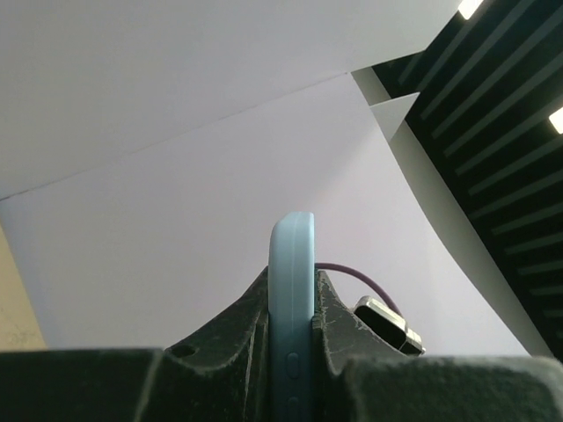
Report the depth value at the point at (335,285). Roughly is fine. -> I'd say 35 inches.
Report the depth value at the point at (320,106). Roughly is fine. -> I'd say 41 inches.
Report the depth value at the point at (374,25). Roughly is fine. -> I'd say 36 inches.
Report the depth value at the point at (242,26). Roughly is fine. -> I'd say 28 inches.
